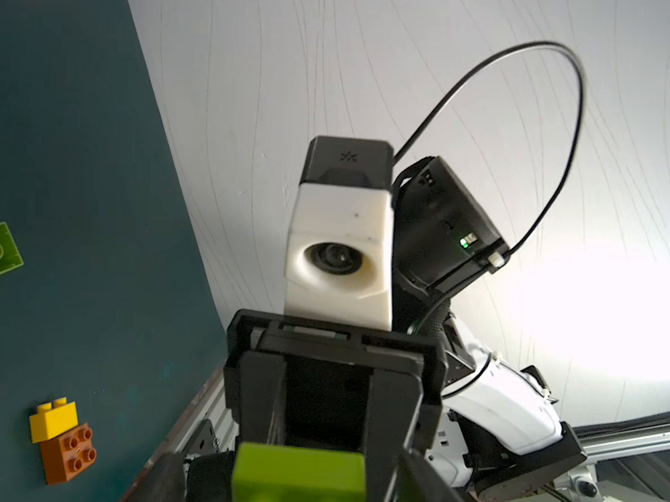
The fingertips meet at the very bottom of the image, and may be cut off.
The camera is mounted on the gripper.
The distance separating the lime square brick seen at column 297, row 489 from the fingertips is 0.019 m.
